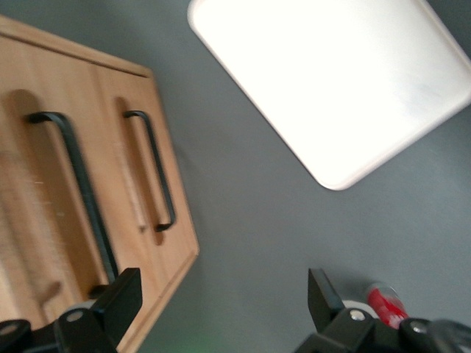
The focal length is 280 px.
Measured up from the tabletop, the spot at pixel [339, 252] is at 0.0 cm.
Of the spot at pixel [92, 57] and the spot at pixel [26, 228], the spot at pixel [26, 228] is higher.
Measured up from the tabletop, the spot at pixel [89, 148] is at 21.6 cm.
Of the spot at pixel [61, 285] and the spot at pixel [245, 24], the spot at pixel [61, 285] is higher.
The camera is 48.1 cm above the tabletop.
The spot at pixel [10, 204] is 31.6 cm above the tabletop.
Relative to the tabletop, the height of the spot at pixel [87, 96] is 19.3 cm.
